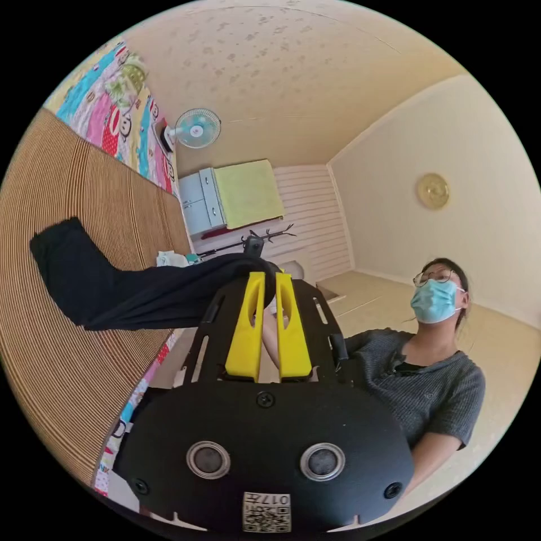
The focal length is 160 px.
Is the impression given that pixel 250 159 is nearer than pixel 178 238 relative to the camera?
No

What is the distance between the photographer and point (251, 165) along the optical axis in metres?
2.407

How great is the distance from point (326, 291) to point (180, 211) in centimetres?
275.2

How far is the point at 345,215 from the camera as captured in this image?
3.185m

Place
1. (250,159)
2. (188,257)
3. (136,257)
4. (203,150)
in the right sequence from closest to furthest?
(136,257) < (188,257) < (203,150) < (250,159)

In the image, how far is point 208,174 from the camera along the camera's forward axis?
7.143 feet

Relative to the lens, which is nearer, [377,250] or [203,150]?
[203,150]

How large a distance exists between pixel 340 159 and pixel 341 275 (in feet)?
8.492

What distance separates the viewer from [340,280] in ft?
10.940

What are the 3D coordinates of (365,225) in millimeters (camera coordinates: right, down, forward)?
(1817, -1028, 2716)

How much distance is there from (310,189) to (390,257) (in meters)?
2.124

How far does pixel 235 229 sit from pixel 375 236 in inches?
105.02

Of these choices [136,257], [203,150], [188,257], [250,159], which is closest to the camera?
[136,257]

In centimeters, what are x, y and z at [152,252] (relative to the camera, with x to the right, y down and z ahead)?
(-67.7, -13.7, 72.6)

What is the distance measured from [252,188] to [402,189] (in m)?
2.431

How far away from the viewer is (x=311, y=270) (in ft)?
11.612

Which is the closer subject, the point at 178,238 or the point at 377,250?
the point at 178,238

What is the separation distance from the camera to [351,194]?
2.693m

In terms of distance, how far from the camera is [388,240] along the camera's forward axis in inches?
89.89

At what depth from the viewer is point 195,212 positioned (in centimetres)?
227.0

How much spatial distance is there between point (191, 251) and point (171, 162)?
94.0 cm

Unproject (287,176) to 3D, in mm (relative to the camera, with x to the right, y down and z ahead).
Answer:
(284, -2082, 2887)

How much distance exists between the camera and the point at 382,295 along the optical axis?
7.077 ft
